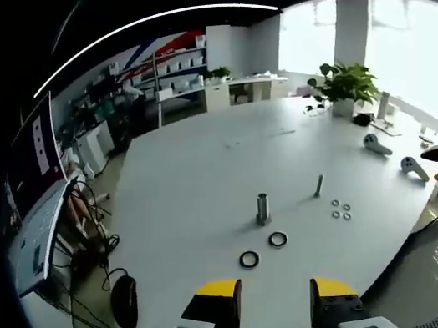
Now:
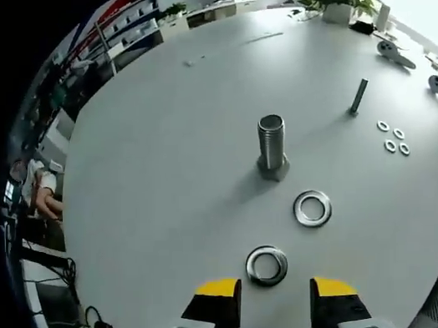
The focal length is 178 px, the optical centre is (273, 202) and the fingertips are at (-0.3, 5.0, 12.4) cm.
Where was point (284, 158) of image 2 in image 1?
[268, 214]
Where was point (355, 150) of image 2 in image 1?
[311, 215]
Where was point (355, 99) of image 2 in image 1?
[317, 188]
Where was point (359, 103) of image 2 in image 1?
[319, 189]
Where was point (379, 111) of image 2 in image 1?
[338, 191]
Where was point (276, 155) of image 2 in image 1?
[264, 212]
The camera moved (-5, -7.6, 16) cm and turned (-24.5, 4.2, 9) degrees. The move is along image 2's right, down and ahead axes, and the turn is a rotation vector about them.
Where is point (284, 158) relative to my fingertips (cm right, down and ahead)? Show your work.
Same point in image 1: (268, 214)
Lens distortion: small
Without the rotation = (268, 214) rotated by (24.5, -4.2, -9) degrees = (250, 137)
Shift in x = 250 - 284 = -34 px
Pixels from centre = 250 - 273 = -23 px
Depth = (focal length * move right - pixels from centre * move ahead) / shift = (178 * (-5) - (-23) * 16) / (-34) = (-890 - (-368)) / (-34) = -522 / (-34) = 15.4 cm
Right of the camera = (x - centre x) * depth / focal length = (284 - 273) * 15.4 / 178 = 1.0 cm
Down from the camera = (y - centre y) * depth / focal length = (158 - 202) * 15.4 / 178 = -3.8 cm
From the fingertips = (right, down, depth) - fingertips = (1.0, -3.8, 15.4) - (-0.3, 5.0, 12.4) = (1.3, -8.8, 3.0) cm
Would closing now pinch that exact spot? no
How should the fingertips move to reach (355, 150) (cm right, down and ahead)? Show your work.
Same point in image 1: (311, 215)
Lens distortion: too large to triangulate
Depth ~ 17.8 cm
Right of the camera ~ 9.1 cm
Down from the camera ~ -5.8 cm
From the fingertips = (right, down, depth) - fingertips = (9.1, -5.8, 17.8) - (-0.3, 5.0, 12.4) = (9.4, -10.8, 5.4) cm
Would closing now pinch that exact spot? no
